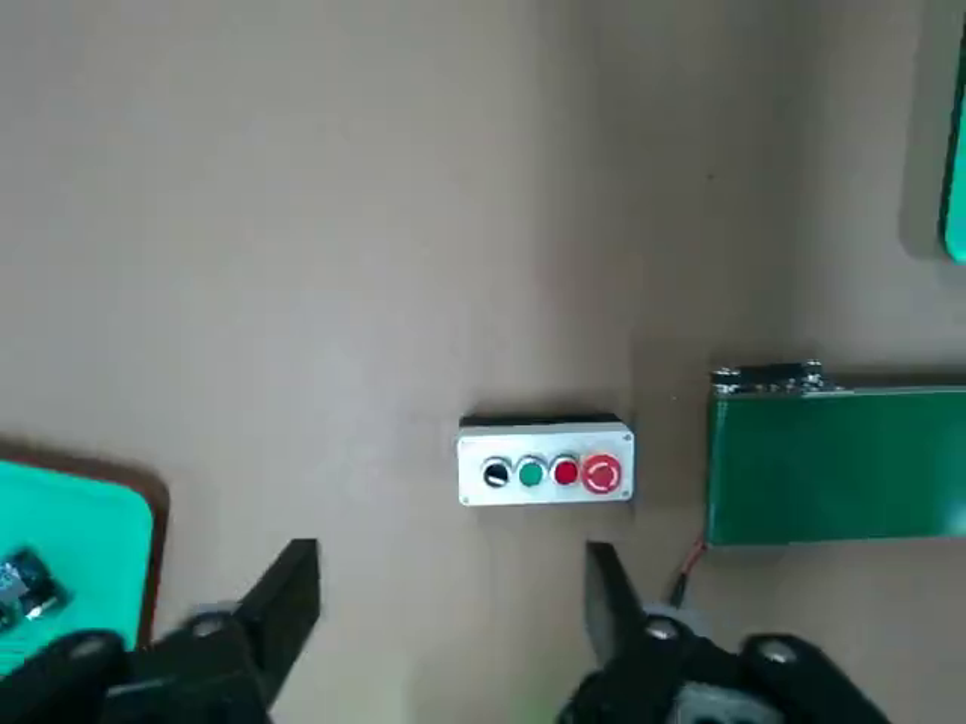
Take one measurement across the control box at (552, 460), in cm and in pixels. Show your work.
Actual span ≈ 17.2 cm
Opposite edges: (458, 460), (636, 460)
Span in the image = 636 − 458 = 178 px
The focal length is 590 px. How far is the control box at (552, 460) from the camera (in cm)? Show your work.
Distance = focal length × actual span ÷ span in the image = 590 × 17.2 ÷ 178 = 57.0 cm
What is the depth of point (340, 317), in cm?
60.3
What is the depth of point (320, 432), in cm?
62.6
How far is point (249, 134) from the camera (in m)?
0.567
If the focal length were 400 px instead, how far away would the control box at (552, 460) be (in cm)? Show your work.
Distance = focal length × actual span ÷ span in the image = 400 × 17.2 ÷ 178 = 38.7 cm
